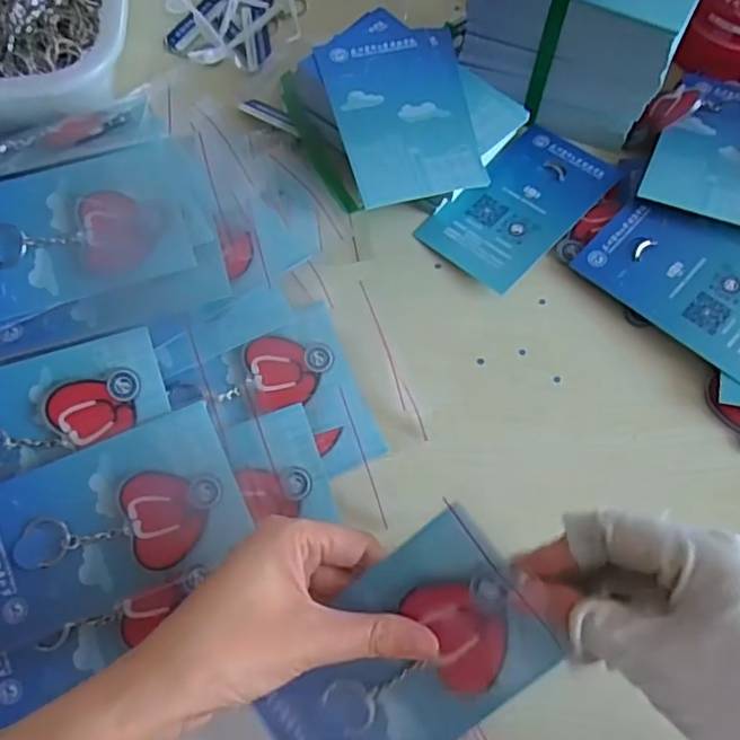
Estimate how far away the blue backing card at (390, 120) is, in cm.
41.7
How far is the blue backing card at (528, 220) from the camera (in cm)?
46.0
